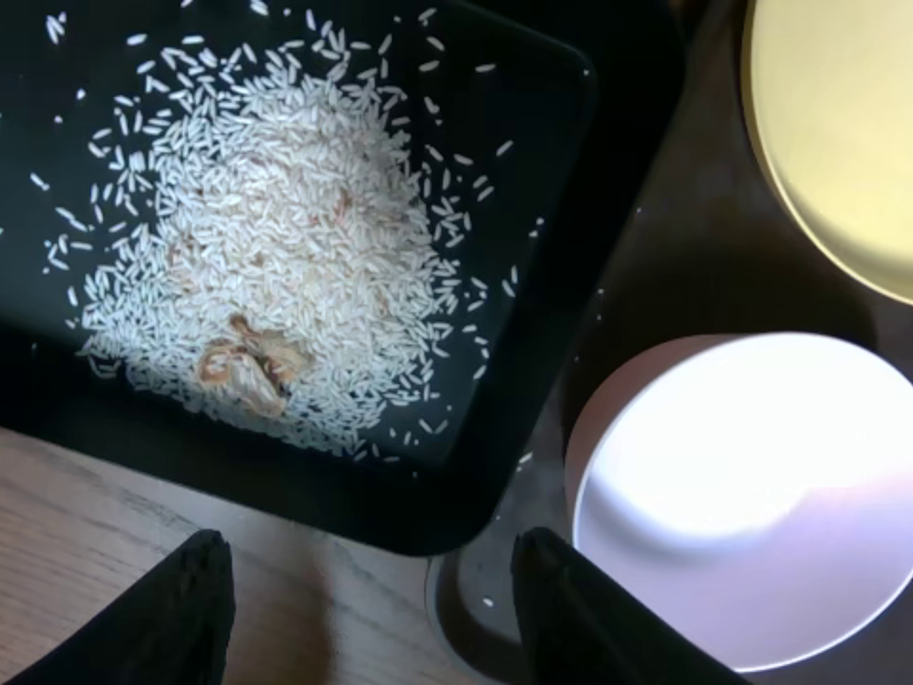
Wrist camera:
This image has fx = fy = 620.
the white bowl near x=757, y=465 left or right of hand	Right.
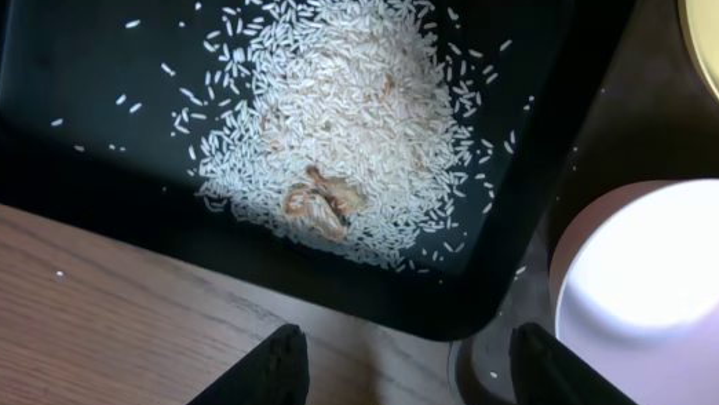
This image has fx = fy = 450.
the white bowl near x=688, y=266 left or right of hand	Right.
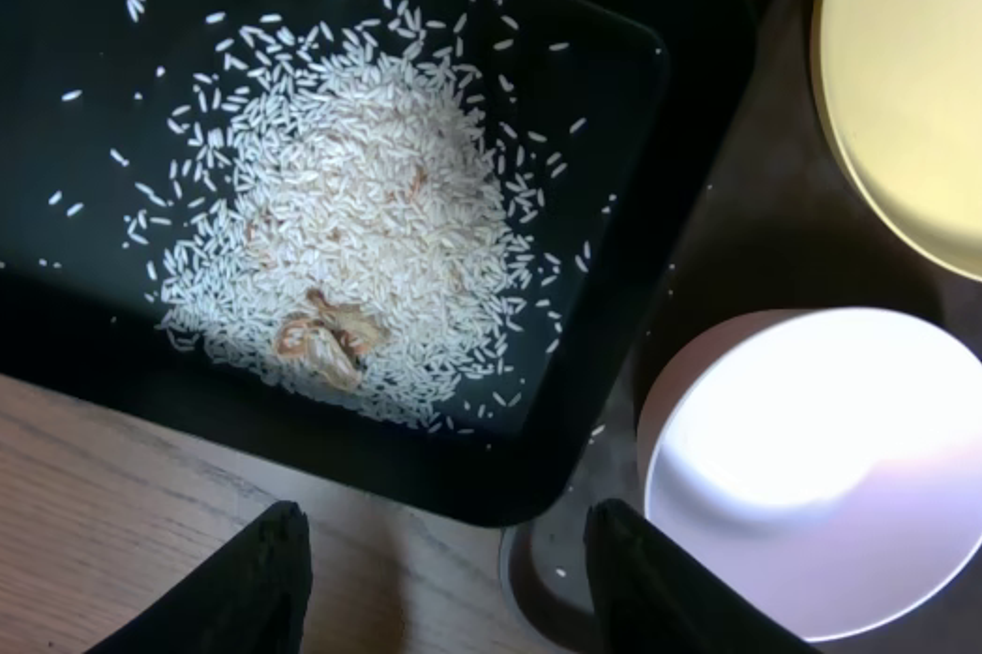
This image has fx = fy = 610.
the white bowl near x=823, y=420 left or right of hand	Right.
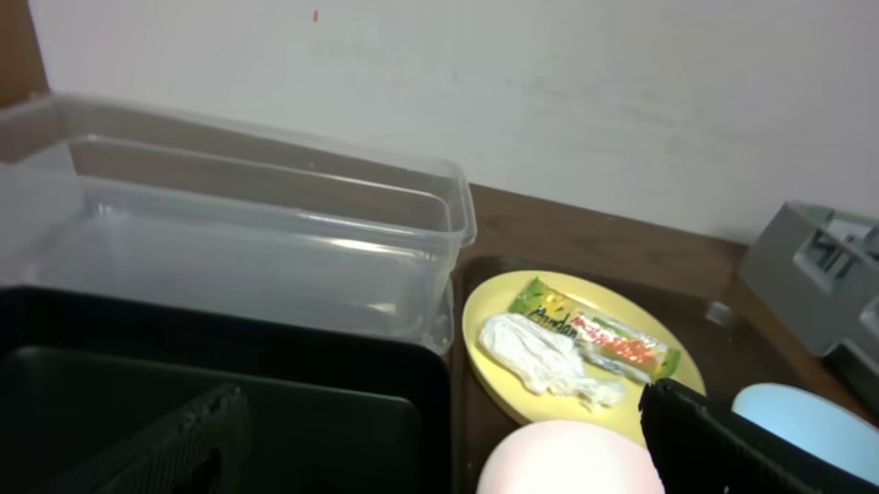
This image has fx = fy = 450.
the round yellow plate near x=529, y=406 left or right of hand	Right.
